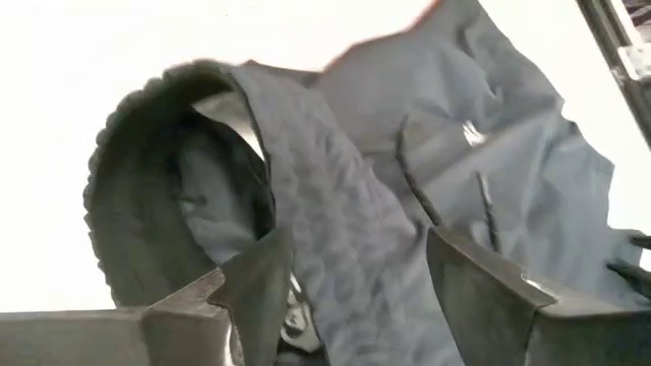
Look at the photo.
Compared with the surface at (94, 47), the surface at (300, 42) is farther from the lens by 67mm.
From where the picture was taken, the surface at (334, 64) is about 251mm away.
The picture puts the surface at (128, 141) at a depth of 161mm.
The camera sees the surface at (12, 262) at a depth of 140mm.
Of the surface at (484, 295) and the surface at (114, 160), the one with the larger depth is the surface at (114, 160).
